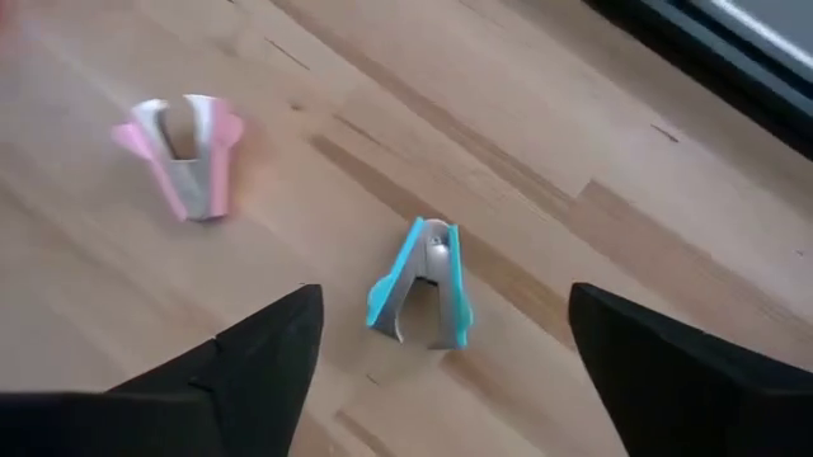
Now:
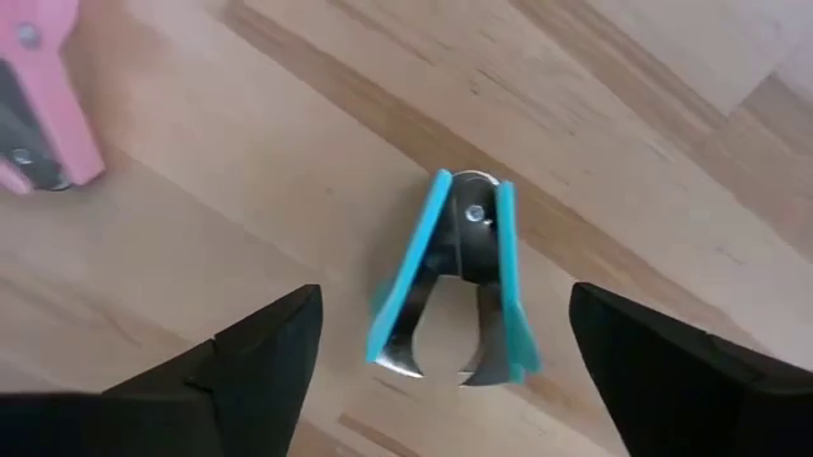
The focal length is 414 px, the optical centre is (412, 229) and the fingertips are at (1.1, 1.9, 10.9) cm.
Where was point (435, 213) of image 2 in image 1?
[412, 240]
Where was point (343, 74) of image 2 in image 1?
[369, 171]
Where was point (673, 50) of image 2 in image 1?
[539, 165]
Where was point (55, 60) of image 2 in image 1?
[226, 153]
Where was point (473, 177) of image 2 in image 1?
[435, 222]
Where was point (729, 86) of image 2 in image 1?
[572, 184]
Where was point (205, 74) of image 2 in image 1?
[296, 169]
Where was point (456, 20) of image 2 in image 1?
[428, 147]
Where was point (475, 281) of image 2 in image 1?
[435, 282]
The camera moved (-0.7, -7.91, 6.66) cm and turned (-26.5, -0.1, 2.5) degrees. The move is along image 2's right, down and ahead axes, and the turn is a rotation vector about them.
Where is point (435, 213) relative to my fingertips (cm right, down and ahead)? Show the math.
Same point in image 1: (412, 240)
Lens distortion: small
Without the rotation = (412, 240) rotated by (26.5, 0.1, -2.5) degrees = (409, 36)
Disparity in y = 36 - 213 = -177 px
Pixels from centre = 36 - 229 = -193 px
Depth = (focal length * move down - pixels from centre * move ahead) / disparity = (414 * (-7.91) - (-193) * 6.66) / (-177) = (-3274.74 - (-1285.38)) / (-177) = -1989.36 / (-177) = 11.2 cm
Right of the camera = (x - centre x) * depth / focal length = (435 - 412) * 11.2 / 414 = 0.6 cm
Down from the camera = (y - centre y) * depth / focal length = (213 - 229) * 11.2 / 414 = -0.4 cm
Offset = (right, down, depth) - fingertips = (0.6, -0.4, 11.2) - (1.1, 1.9, 10.9) = (-0.5, -2.3, 0.3) cm
If I closed now, would that point be between the fingertips? no
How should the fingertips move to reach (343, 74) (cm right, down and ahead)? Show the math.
Same point in image 1: (369, 171)
Lens distortion: small
Without the rotation = (369, 171) rotated by (26.5, 0.1, -2.5) degrees = (353, -53)
Disparity in y = -53 - 74 = -127 px
Pixels from centre = -53 - 229 = -282 px
Depth = (focal length * move down - pixels from centre * move ahead) / disparity = (414 * (-7.91) - (-282) * 6.66) / (-127) = (-3274.74 - (-1878.12)) / (-127) = -1396.62 / (-127) = 11.0 cm
Right of the camera = (x - centre x) * depth / focal length = (343 - 412) * 11.0 / 414 = -1.8 cm
Down from the camera = (y - centre y) * depth / focal length = (74 - 229) * 11.0 / 414 = -4.1 cm
Offset = (right, down, depth) - fingertips = (-1.8, -4.1, 11.0) - (1.1, 1.9, 10.9) = (-2.9, -6.0, 0.1) cm
If I closed now, would that point be between the fingertips? no
